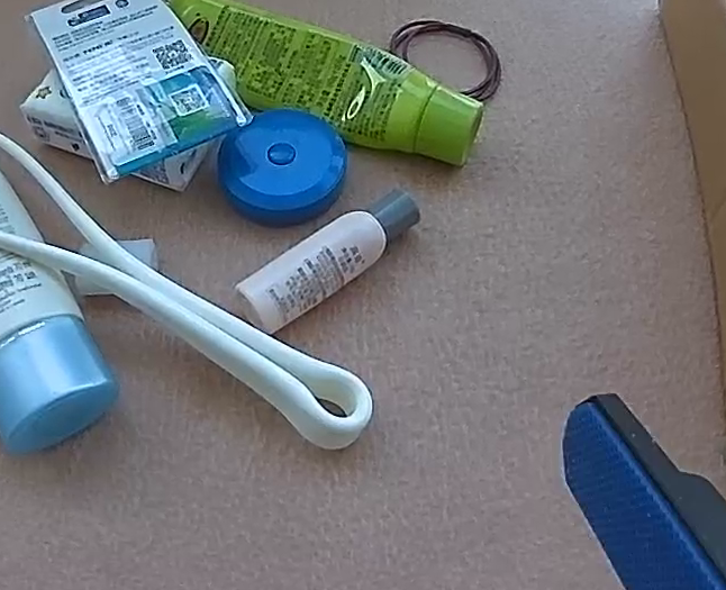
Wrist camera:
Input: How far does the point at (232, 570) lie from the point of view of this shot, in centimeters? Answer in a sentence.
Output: The camera is separated from the point at (232, 570) by 20.1 centimeters.
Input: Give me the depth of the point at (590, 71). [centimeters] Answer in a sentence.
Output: The point at (590, 71) appears at a camera distance of 30.9 centimeters.
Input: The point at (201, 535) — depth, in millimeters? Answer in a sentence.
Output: The depth of the point at (201, 535) is 205 millimeters.
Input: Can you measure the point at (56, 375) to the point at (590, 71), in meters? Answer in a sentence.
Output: As the crow flies, the point at (56, 375) to the point at (590, 71) is 0.267 meters.
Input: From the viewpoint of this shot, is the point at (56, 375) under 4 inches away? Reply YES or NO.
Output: NO
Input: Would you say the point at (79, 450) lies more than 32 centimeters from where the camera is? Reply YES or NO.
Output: NO
